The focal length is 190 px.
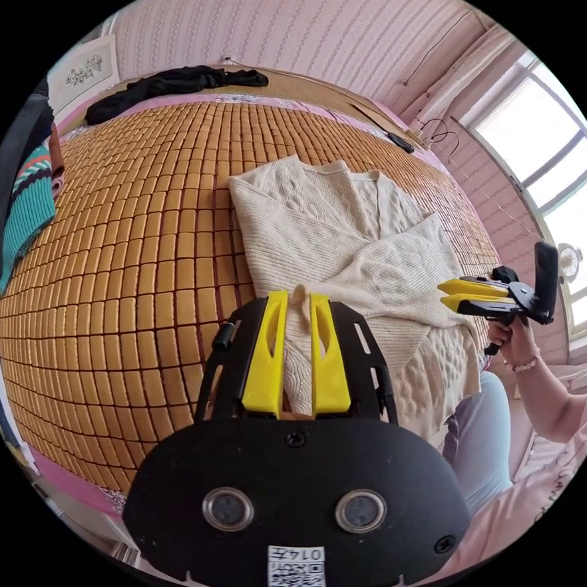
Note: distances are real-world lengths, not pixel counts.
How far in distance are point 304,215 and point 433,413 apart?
36.8 centimetres

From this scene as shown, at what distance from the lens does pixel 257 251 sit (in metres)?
0.199

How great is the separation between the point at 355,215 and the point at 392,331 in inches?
8.05

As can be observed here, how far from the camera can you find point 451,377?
0.790 feet

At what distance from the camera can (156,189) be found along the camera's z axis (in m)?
0.209

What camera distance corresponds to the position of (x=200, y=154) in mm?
253

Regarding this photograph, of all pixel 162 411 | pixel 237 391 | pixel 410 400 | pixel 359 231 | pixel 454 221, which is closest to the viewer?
pixel 237 391

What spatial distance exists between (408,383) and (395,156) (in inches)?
28.62

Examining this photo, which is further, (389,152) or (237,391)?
(389,152)

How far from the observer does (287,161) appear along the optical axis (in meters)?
0.288

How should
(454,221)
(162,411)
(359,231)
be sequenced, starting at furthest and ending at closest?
(454,221), (359,231), (162,411)

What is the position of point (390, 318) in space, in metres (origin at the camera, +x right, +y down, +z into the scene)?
(0.133, 0.035, 0.237)

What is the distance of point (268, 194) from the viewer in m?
0.255

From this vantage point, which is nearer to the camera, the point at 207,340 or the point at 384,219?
the point at 207,340

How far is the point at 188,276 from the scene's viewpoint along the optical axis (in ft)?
0.625

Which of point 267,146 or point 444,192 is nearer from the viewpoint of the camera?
point 267,146

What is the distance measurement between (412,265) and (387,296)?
10.4 centimetres

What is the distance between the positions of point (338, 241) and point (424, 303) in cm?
17.3

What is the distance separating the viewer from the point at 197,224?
0.705 ft

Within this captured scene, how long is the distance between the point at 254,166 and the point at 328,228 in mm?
172

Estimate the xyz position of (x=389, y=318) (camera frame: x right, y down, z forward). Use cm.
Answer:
(13.2, 3.5, 23.6)

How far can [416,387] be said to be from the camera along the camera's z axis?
0.212 m

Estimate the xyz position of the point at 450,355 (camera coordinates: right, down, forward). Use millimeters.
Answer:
(282, 113, 254)
